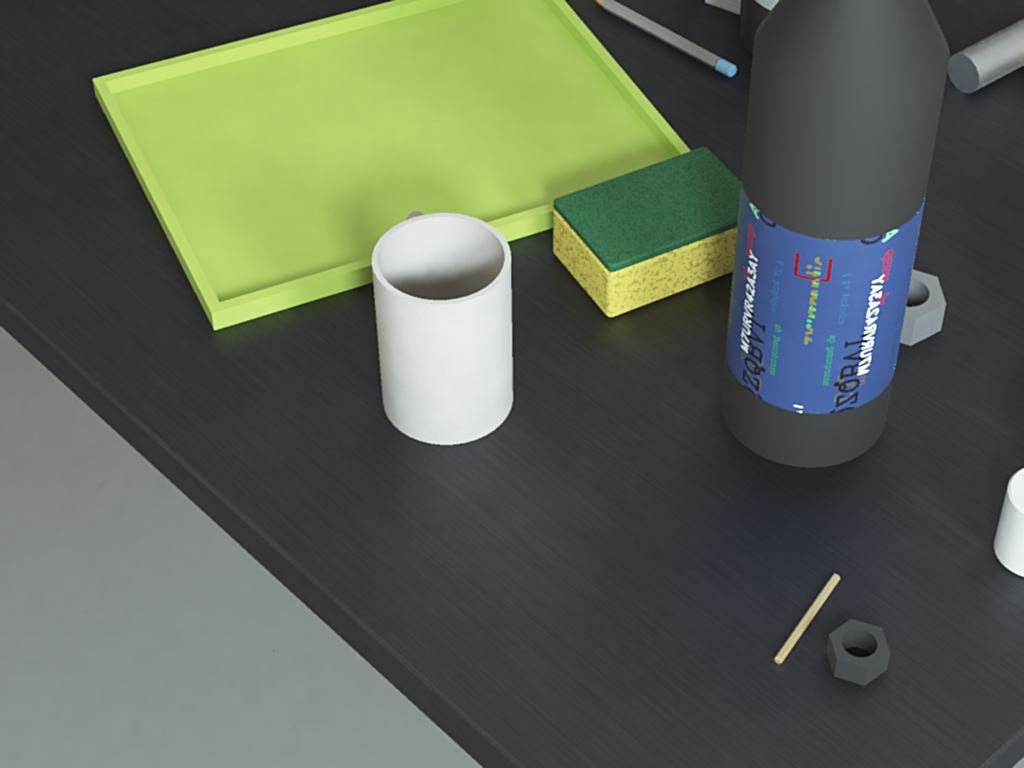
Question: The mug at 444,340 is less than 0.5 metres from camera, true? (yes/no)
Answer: No

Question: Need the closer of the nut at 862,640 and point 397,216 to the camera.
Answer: The nut at 862,640

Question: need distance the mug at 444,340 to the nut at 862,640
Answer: 0.252 metres

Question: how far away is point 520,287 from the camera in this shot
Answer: 1.129 metres

